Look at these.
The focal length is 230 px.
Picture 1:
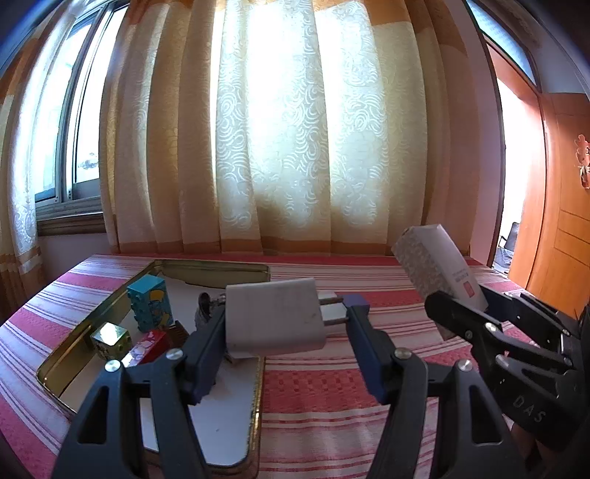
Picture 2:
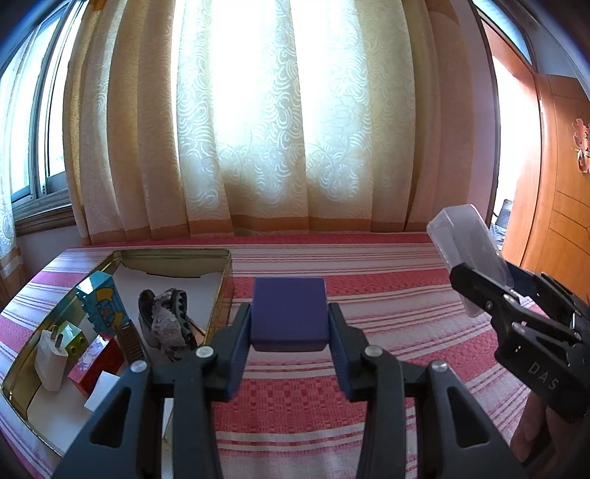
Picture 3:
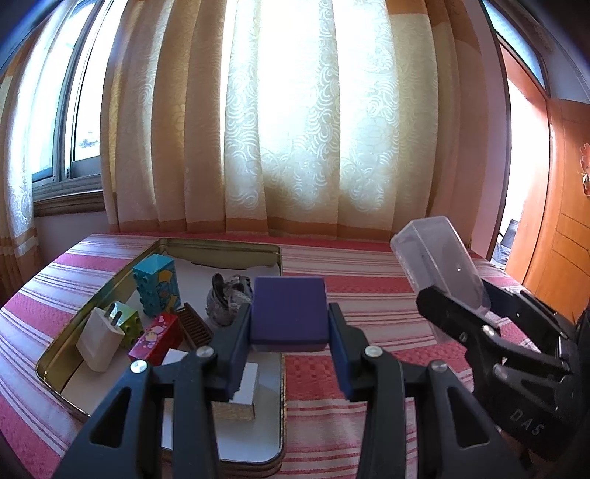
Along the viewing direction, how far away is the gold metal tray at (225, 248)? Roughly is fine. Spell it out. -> Thirty-three centimetres.
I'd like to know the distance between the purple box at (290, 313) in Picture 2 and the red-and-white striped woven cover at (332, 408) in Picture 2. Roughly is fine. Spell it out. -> Eleven centimetres.
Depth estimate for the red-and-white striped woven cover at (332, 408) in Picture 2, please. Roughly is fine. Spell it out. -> Fourteen centimetres.
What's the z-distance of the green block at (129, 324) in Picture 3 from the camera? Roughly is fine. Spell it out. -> Seventeen centimetres.
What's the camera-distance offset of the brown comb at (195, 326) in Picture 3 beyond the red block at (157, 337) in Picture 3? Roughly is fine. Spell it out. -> Four centimetres.
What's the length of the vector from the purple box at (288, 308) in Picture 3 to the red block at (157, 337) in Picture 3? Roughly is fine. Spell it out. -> Thirteen centimetres.
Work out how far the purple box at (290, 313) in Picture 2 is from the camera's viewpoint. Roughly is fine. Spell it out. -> Eleven centimetres.
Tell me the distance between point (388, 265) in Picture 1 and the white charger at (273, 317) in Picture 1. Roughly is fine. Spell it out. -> Forty-five centimetres.
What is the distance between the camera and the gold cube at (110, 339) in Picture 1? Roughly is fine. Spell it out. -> Sixteen centimetres.
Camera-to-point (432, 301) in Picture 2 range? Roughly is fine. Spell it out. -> Twenty-seven centimetres.
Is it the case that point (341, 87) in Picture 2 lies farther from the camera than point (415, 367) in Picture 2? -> Yes.
